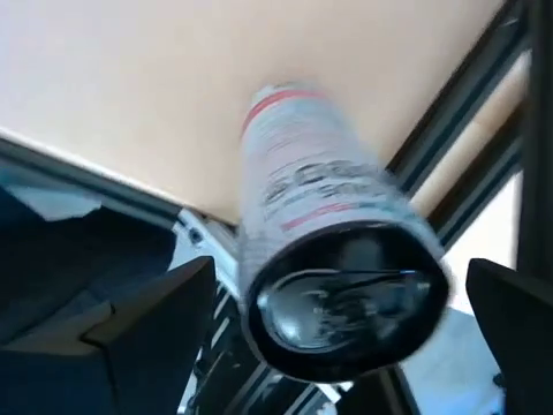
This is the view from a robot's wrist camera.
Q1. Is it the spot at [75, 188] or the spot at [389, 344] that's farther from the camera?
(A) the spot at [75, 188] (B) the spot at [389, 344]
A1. A

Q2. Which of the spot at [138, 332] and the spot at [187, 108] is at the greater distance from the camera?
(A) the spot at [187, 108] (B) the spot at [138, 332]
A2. A

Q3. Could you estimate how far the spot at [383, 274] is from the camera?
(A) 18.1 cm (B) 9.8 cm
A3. B

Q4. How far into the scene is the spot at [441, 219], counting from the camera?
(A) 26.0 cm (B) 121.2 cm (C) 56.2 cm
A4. A

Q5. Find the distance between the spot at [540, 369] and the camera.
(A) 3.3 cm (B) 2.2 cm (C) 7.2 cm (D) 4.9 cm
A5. C

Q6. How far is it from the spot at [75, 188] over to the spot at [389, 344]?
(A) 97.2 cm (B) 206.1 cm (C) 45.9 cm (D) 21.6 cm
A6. D

